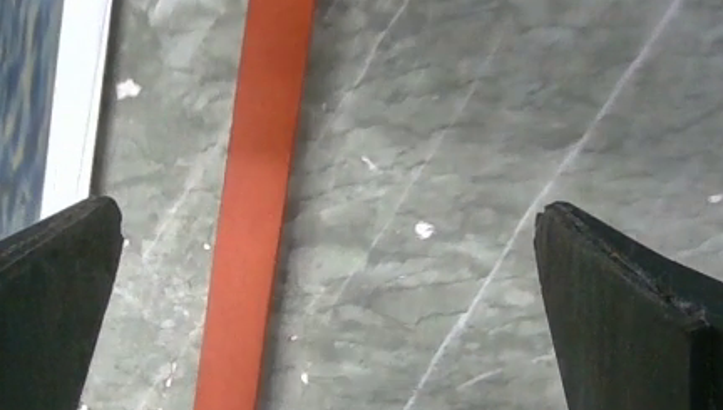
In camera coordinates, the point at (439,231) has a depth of 252 mm.
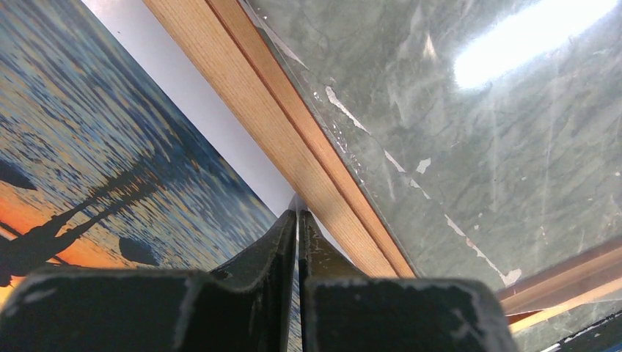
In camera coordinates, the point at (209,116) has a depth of 119 mm.
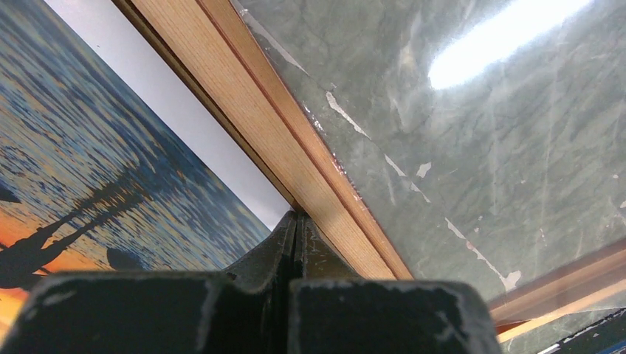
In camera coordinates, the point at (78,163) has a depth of 121 mm.
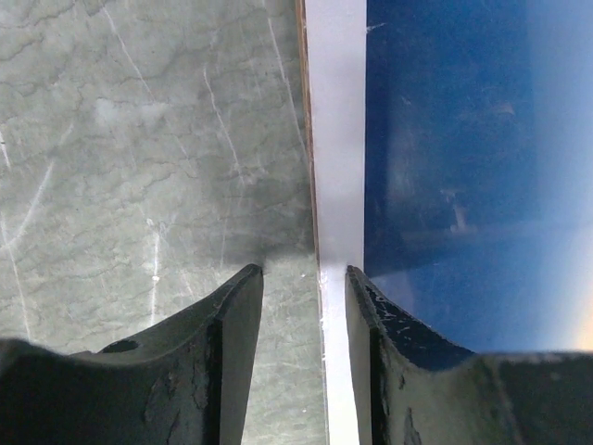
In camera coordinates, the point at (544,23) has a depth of 110 mm.
